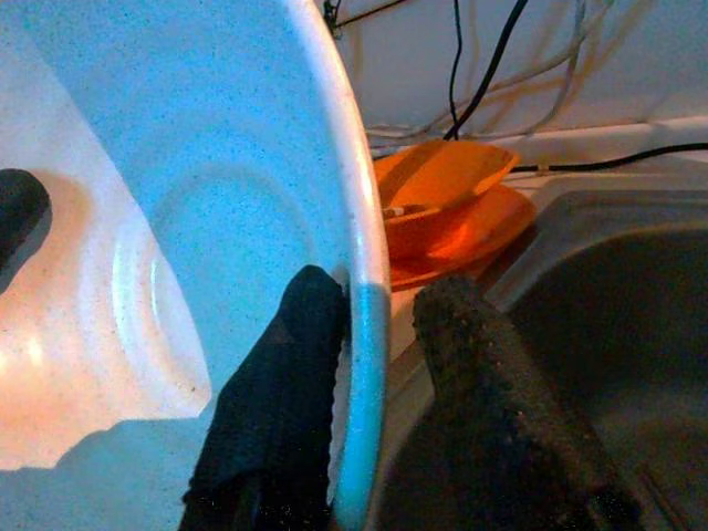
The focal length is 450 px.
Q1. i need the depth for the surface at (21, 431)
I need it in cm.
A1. roughly 13.5 cm

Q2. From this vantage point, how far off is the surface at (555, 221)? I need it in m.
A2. roughly 0.348 m

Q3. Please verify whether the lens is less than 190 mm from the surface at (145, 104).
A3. yes

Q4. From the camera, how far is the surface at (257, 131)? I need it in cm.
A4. roughly 11.6 cm

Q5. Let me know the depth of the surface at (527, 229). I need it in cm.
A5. roughly 34.9 cm

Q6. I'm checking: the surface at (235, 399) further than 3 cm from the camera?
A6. yes

